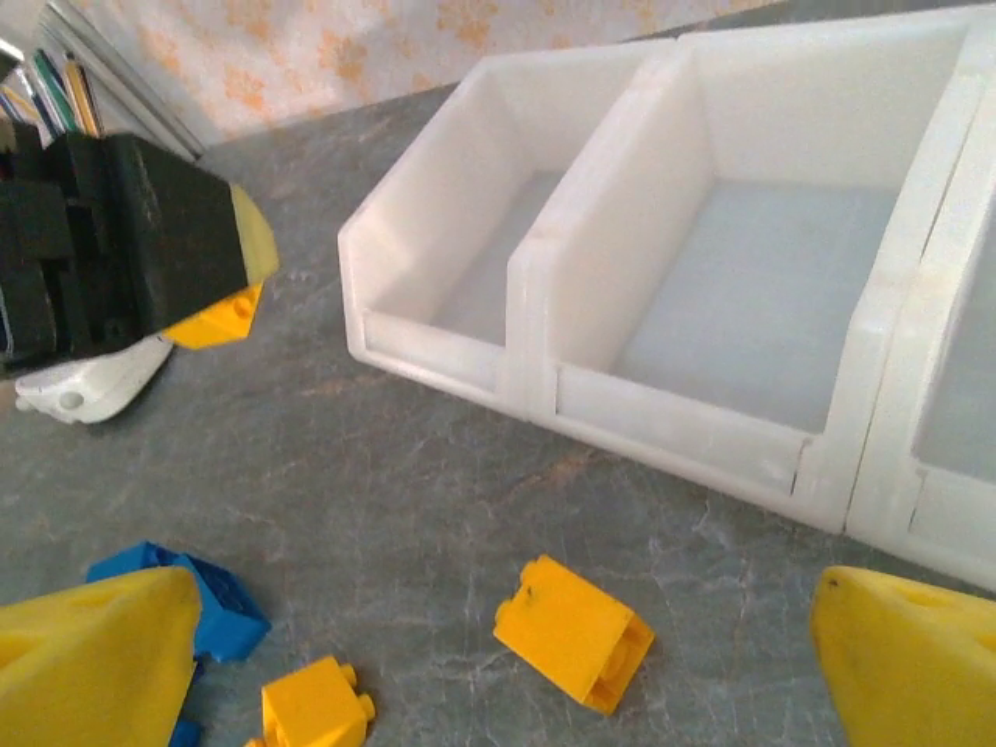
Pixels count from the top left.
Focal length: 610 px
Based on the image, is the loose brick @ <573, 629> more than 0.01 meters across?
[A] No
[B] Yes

[B]

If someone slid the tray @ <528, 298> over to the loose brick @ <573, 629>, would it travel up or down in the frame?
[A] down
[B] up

[A]

